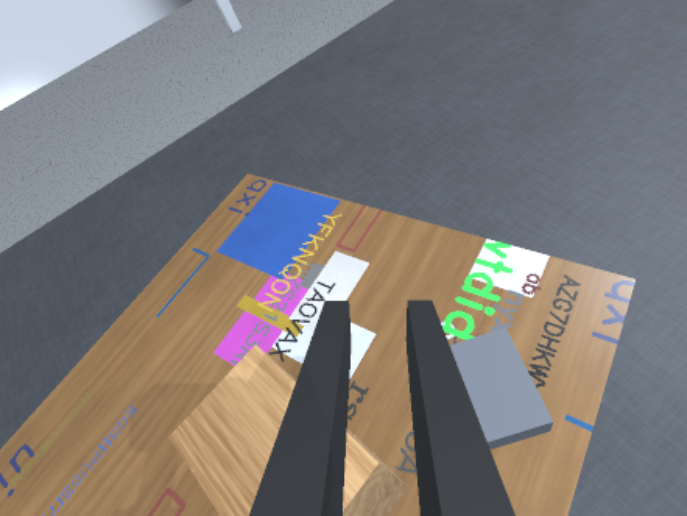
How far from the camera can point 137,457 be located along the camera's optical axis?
0.832 ft

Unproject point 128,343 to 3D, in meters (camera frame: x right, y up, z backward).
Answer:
(-0.155, -0.062, -0.309)

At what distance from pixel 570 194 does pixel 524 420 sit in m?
0.156

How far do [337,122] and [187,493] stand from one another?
31.3 cm

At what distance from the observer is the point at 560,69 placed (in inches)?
13.32

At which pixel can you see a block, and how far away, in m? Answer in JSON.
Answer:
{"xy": [245, 443], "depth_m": 0.175}

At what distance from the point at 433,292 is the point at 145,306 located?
22.1cm

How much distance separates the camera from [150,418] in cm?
26.6

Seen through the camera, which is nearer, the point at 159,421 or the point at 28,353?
the point at 159,421

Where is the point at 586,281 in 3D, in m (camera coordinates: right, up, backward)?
(0.138, -0.013, -0.228)

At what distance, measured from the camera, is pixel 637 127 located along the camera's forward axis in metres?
0.279

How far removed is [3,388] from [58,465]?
9.8cm

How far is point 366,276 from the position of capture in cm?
27.7

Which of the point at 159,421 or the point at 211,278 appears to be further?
the point at 211,278

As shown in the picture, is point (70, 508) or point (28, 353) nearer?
point (70, 508)

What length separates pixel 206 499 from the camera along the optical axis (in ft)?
0.744

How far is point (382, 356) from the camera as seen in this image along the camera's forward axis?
24.1 cm

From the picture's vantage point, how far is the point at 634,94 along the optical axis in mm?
297
